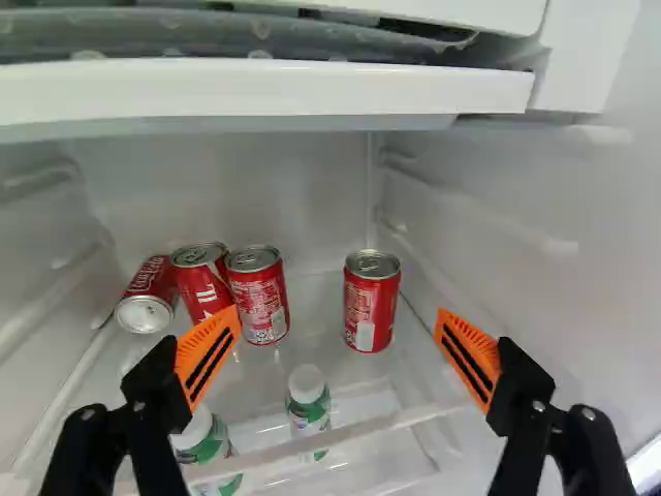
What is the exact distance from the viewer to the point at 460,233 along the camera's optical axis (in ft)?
0.746

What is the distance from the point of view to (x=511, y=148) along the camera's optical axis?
169 millimetres

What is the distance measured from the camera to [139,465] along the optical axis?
0.080 metres

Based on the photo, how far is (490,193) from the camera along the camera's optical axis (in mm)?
190

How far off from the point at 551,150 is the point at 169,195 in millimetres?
405

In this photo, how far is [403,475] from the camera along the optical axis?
316 millimetres

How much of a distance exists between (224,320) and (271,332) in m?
0.121

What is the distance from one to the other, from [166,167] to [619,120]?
420 millimetres

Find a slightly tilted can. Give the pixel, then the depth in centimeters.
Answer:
(202, 283), 25.1 centimeters

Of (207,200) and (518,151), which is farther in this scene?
(207,200)

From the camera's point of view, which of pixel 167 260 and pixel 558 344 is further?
pixel 167 260

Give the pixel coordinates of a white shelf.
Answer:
[269,87]

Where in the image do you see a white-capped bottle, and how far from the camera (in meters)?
(309, 405), 0.274 meters

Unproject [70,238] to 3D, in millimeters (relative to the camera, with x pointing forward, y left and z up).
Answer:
(270, 302, 23)

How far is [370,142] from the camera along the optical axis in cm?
37.7

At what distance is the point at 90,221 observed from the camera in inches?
11.89

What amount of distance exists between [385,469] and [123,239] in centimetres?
47.1

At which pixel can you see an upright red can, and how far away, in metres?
(373, 302), 0.240 metres

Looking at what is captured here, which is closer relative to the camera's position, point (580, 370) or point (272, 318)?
point (580, 370)

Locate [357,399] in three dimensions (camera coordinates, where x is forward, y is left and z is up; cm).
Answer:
(39.0, -2.7, -22.1)

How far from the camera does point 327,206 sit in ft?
1.336
